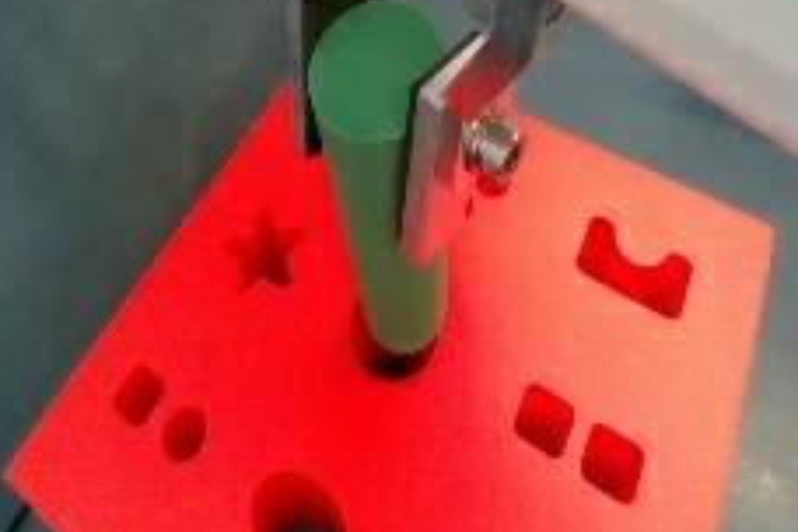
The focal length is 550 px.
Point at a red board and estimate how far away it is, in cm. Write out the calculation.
Position in the image: (544, 498)
Edge pixels: (85, 363), (724, 485)
Apparent span = √((724 - 85)² + (485 - 363)²) = 651 px
True span ≈ 24.4 cm
Depth = focal length × true span / apparent span = 550 × 24.4 / 651 = 20.6 cm
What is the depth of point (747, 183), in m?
0.301
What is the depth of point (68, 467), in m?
0.211
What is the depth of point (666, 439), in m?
0.194
